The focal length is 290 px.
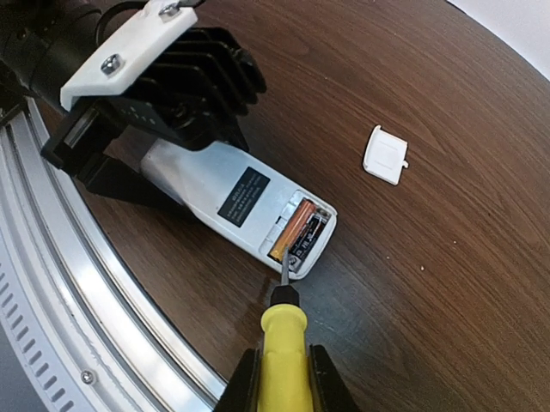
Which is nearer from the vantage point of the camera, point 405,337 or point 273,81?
point 405,337

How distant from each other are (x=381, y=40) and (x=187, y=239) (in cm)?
33.0

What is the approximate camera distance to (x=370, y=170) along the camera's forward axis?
0.23 meters

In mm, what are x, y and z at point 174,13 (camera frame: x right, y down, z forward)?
(-32, -59, 73)

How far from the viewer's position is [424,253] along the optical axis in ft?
0.67

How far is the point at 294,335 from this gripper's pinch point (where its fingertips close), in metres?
0.01

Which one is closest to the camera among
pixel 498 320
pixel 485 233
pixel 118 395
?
pixel 118 395

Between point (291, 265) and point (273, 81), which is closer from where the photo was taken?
point (291, 265)

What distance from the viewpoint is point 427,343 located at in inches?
6.94

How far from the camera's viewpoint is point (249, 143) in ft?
0.77

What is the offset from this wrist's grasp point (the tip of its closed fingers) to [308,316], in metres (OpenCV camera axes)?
(0.017, 0.019, 0.090)

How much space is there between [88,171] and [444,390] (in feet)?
0.88

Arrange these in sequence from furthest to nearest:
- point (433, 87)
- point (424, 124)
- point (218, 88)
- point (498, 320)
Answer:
point (433, 87) → point (424, 124) → point (498, 320) → point (218, 88)

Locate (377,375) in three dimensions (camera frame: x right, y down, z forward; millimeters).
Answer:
(67, 116, 167)

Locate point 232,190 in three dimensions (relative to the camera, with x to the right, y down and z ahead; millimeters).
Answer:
(-29, -8, 179)

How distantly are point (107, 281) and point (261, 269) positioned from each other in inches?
4.43

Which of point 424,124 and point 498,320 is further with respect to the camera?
point 424,124

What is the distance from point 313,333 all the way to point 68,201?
8.64 inches

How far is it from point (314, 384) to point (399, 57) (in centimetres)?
35.7

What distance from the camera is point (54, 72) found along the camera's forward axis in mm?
103

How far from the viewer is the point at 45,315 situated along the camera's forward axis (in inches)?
6.29

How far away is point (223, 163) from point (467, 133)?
0.850 ft

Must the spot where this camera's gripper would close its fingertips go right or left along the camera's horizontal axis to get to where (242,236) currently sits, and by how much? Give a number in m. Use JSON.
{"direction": "left", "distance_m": 0.023}

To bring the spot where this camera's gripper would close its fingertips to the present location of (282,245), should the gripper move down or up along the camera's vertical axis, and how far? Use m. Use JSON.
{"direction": "up", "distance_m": 0.030}

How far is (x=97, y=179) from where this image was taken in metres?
0.12

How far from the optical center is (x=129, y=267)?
186 millimetres

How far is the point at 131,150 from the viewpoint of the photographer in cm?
22.4
